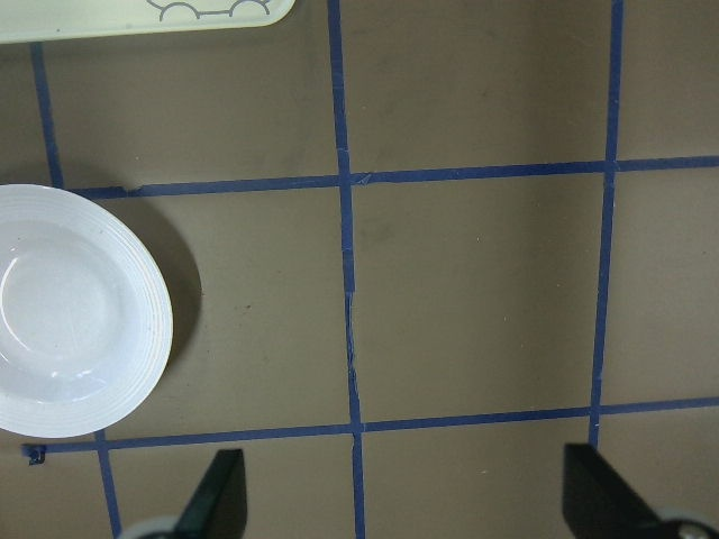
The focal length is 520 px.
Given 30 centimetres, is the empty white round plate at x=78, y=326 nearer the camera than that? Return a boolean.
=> False
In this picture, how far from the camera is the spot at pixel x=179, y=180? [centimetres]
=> Maybe 45.0 centimetres.
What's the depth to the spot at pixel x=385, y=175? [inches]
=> The depth is 18.0 inches.
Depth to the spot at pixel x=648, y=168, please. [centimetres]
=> 46.9 centimetres, roughly.
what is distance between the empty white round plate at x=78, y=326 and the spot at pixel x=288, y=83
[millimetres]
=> About 286 millimetres apart.
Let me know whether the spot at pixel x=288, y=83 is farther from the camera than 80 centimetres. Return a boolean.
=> False
